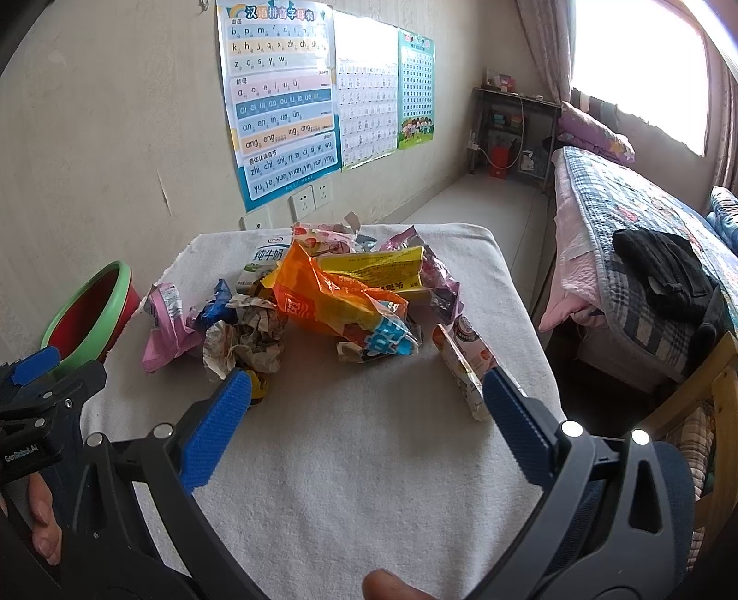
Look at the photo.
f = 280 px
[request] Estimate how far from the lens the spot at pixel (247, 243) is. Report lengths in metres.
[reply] approx. 0.445 m
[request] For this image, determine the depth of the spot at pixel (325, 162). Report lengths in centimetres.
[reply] approx. 84.3 cm
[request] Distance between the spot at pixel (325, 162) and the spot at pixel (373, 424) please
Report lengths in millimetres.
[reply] approx. 823 mm
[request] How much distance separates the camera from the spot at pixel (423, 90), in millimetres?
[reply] approx. 1116 mm
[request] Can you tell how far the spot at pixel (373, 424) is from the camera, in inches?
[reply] approx. 8.7 in
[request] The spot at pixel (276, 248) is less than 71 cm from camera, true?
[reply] yes
